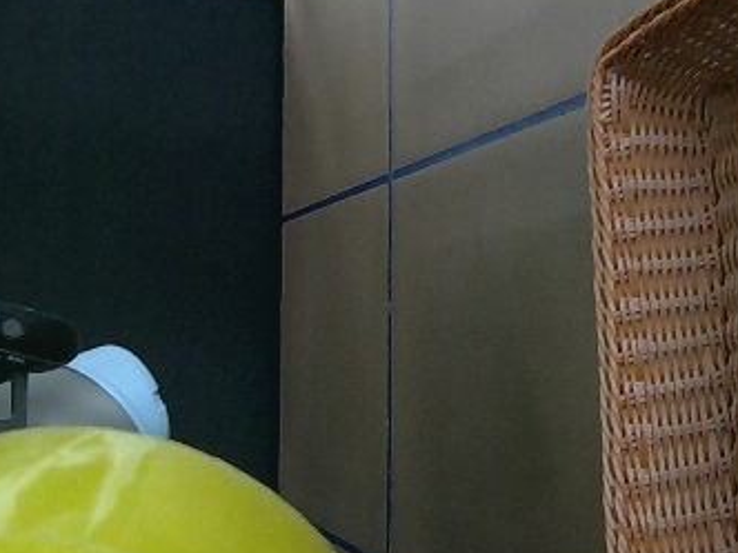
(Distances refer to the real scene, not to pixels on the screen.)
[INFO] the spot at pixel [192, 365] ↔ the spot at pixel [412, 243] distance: 50.1 cm
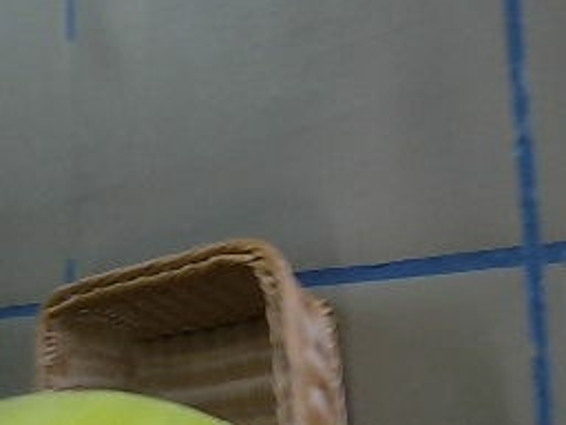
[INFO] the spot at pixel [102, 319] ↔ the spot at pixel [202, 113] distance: 15.0 cm
